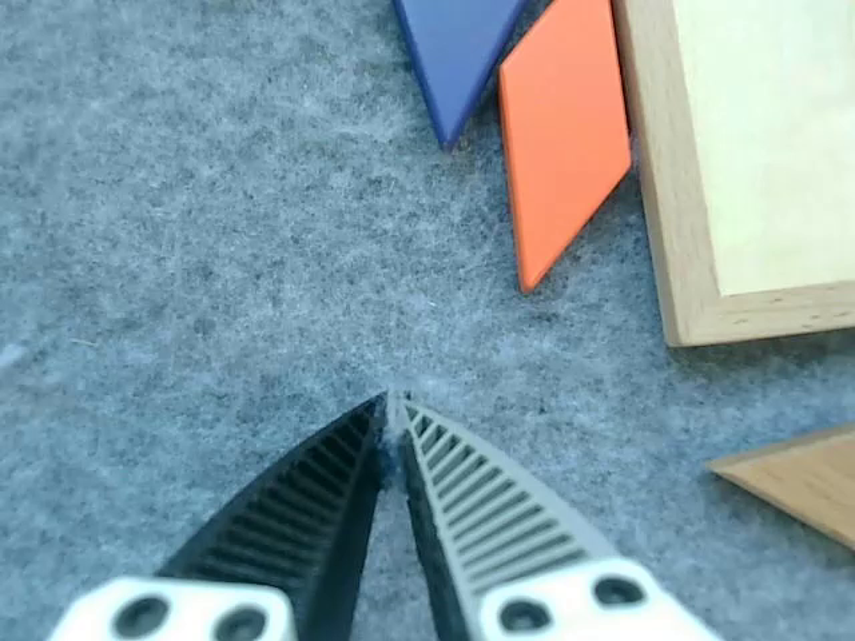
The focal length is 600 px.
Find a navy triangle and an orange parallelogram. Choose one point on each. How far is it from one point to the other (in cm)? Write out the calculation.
Navy triangle: pixel (456, 36), depth ≈ 12.5 cm
Orange parallelogram: pixel (559, 79), depth ≈ 12.4 cm
Difference across the image ≈ 2.3 cm
Depth difference = 12.5 − 12.4 = 0.1 cm
Straight-line distance = √(difference across the image² + depth difference²) = √(2.3² + 0.1²) = 2.3 cm
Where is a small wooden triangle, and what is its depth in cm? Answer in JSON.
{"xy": [803, 474], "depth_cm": 11.6}
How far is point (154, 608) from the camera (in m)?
0.071
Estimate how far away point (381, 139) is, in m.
0.134
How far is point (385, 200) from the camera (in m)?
0.133
